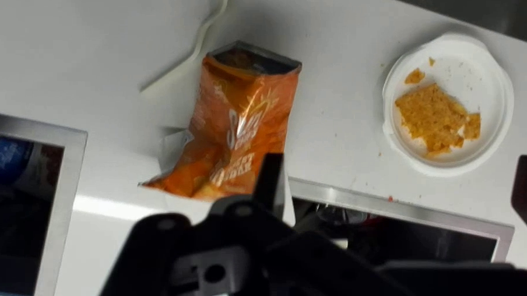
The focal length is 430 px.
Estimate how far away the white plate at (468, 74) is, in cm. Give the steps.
Actual size ≈ 14.6 cm
Edges: (393, 147), (499, 65)
Size in pixels = sqrt((499 - 393)^2 + (147 - 65)^2) = 134 px
Distance = focal length * actual size / size in pixels = 430 * 14.6 / 134 = 46.9 cm
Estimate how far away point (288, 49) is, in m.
0.427
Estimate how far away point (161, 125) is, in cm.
41.3
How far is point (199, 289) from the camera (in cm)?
11.2
